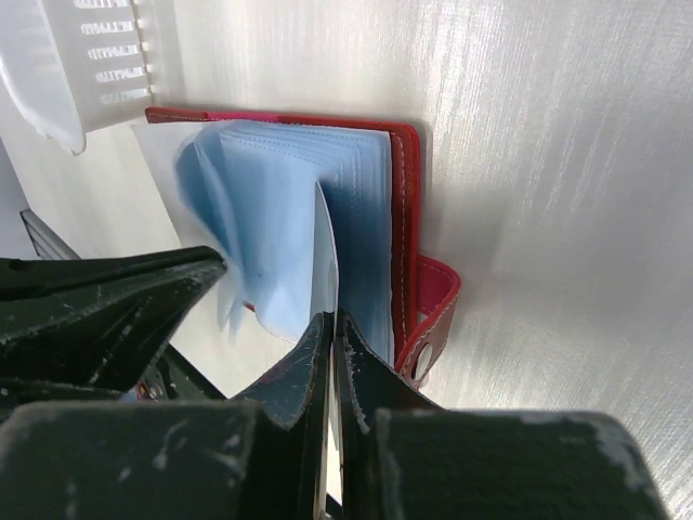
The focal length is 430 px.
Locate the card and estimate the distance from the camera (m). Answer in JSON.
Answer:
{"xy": [327, 249], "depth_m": 0.154}

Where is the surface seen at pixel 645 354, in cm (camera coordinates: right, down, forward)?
(7.3, 2.2, 10.3)

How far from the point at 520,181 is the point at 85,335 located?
179 millimetres

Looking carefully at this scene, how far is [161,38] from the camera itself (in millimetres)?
191

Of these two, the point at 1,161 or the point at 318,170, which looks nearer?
the point at 318,170

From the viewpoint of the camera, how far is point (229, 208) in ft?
0.616

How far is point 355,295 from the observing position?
156mm

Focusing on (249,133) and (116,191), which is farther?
(116,191)

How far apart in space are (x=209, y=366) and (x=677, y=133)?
31.4cm

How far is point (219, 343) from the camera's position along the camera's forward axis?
0.292m

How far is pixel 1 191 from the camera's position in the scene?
0.589 m

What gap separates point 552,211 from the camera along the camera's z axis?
10.5 centimetres

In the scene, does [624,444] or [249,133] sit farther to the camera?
[249,133]

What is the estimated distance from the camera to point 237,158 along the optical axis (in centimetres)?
16.9

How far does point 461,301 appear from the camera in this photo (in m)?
0.135

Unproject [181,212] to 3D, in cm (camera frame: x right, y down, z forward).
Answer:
(-8.6, -2.6, 22.0)

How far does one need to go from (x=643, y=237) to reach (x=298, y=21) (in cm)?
11.6

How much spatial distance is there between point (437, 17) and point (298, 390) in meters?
0.094
